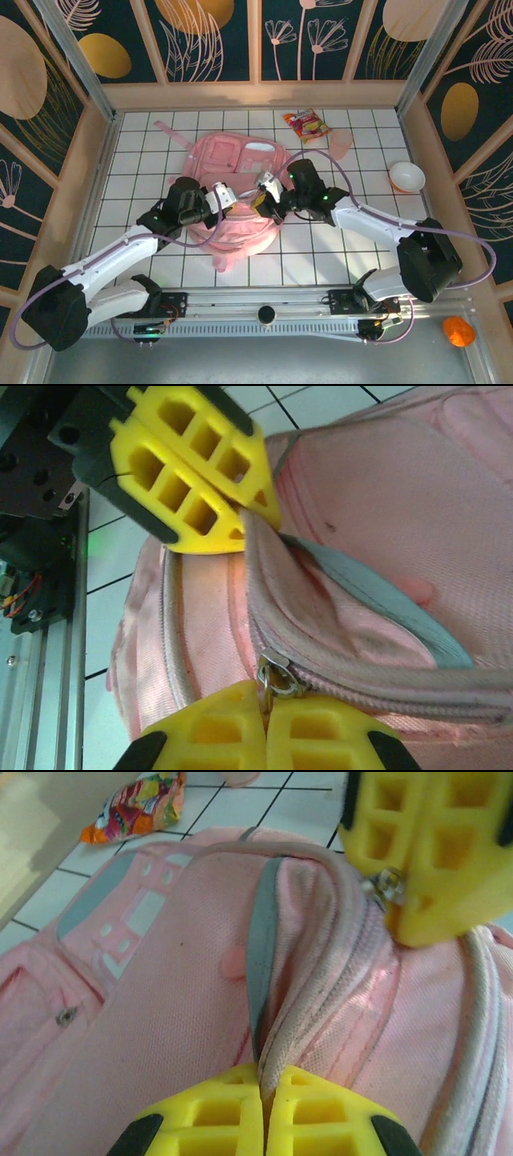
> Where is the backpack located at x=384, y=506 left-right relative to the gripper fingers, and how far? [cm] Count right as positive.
6.8
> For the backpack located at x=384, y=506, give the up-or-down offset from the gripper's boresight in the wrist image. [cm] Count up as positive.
3.2
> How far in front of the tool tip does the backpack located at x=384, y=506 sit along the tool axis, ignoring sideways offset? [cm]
10.5
